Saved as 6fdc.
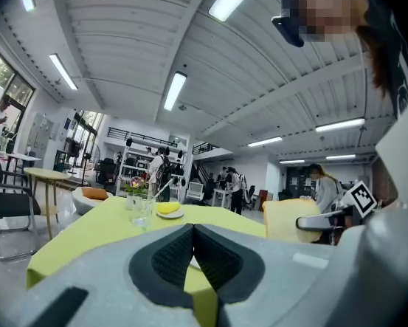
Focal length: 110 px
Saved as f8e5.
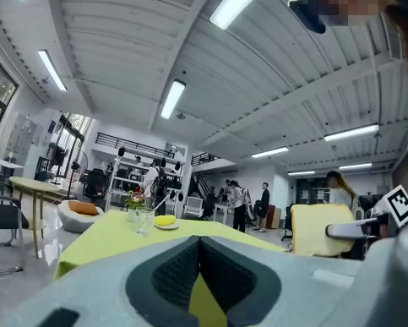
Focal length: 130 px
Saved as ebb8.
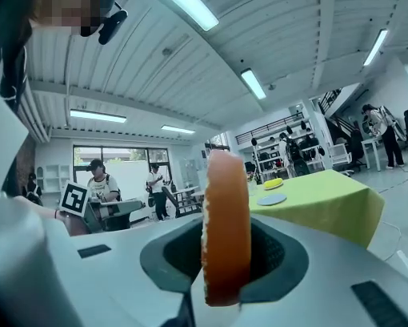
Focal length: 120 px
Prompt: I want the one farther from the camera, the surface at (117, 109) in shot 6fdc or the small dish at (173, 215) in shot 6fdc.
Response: the surface at (117, 109) in shot 6fdc

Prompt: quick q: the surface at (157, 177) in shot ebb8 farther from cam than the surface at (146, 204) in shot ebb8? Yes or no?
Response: no

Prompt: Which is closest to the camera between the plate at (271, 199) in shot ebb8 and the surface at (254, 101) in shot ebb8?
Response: the plate at (271, 199) in shot ebb8

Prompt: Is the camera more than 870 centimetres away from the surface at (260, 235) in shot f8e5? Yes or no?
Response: no

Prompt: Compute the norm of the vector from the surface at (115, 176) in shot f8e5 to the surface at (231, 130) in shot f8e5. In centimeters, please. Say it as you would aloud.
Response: three hundred twenty-seven centimetres

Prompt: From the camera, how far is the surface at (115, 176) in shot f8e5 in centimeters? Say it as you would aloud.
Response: two hundred eighty-eight centimetres

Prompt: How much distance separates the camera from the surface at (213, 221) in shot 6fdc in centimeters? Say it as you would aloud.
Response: fifty centimetres

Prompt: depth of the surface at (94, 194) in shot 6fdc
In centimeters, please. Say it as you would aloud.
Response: one hundred fifty-seven centimetres

